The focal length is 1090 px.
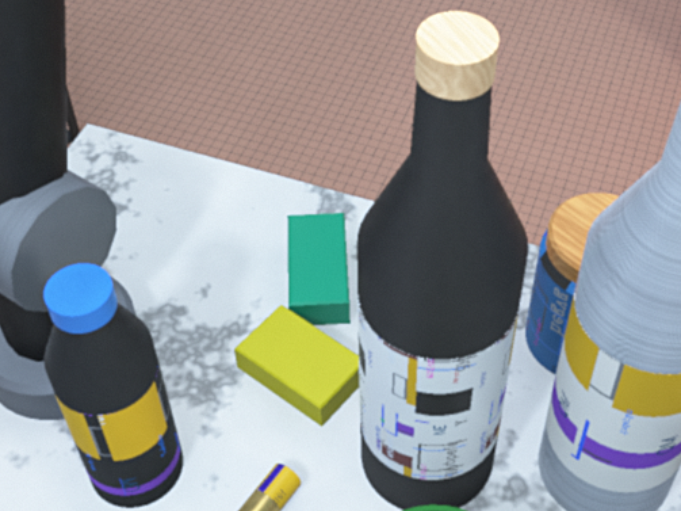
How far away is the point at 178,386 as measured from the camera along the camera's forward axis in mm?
657

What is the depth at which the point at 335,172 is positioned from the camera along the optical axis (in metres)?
1.769

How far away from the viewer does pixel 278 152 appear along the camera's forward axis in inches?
70.91

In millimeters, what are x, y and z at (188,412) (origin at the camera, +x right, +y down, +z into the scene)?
(-88, 91, 646)

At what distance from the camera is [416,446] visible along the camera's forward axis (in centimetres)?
54.5

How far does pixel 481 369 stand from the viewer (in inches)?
19.60

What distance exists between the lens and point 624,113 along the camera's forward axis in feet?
6.051

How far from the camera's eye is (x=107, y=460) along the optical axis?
1.862 ft

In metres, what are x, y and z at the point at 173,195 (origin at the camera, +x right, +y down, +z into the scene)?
(-0.114, -0.041, 0.756)

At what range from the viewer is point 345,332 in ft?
2.226

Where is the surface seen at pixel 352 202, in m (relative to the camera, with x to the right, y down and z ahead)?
(0.008, -0.036, 0.748)

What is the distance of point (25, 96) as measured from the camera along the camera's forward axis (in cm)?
50.5
